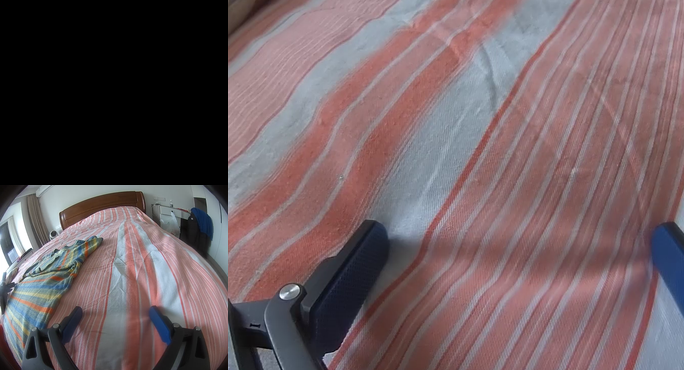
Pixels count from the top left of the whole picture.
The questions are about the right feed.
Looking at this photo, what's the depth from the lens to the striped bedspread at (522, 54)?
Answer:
117 mm
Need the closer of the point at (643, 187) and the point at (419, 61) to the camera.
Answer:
the point at (643, 187)
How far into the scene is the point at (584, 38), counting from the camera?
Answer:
117 mm
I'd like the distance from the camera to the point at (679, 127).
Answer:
86 mm
